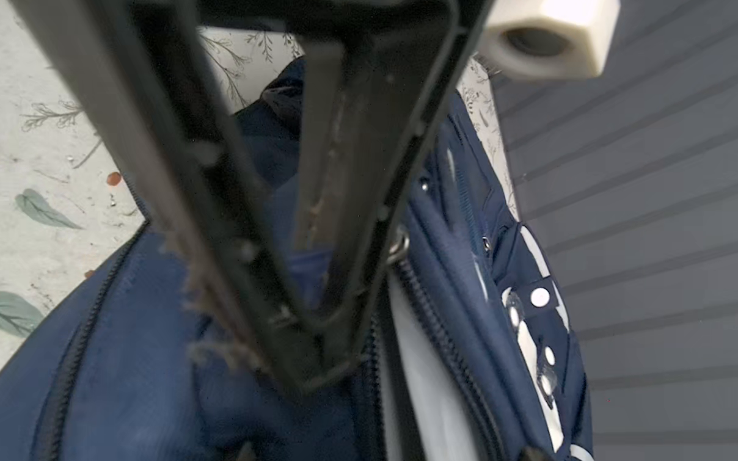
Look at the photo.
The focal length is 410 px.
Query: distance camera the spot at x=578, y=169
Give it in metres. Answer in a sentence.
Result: Seen from the camera, the spot at x=578, y=169 lies at a depth of 0.557 metres.
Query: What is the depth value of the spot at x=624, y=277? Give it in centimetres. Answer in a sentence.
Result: The spot at x=624, y=277 is at a depth of 49.0 centimetres.
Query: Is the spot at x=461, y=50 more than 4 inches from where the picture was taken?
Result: no
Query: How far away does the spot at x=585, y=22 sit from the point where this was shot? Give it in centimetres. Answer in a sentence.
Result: The camera sees the spot at x=585, y=22 at a depth of 10.4 centimetres.
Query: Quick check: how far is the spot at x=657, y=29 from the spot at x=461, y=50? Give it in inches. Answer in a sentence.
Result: In the real scene, the spot at x=657, y=29 and the spot at x=461, y=50 are separated by 24.1 inches, point to point.
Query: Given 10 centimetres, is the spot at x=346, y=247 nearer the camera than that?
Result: yes
